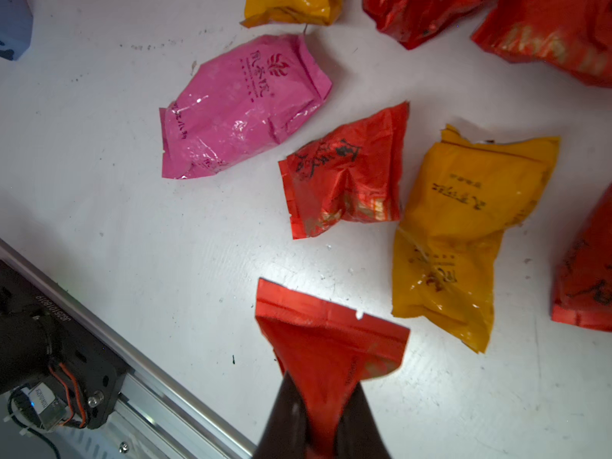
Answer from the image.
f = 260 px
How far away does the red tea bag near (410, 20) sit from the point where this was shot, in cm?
around 14.4 cm

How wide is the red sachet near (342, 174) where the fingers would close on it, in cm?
around 5.2 cm

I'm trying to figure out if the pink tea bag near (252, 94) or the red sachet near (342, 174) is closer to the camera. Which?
the red sachet

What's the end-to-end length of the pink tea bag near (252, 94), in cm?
around 11.9 cm

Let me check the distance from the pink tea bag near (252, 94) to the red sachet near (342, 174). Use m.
around 0.079 m

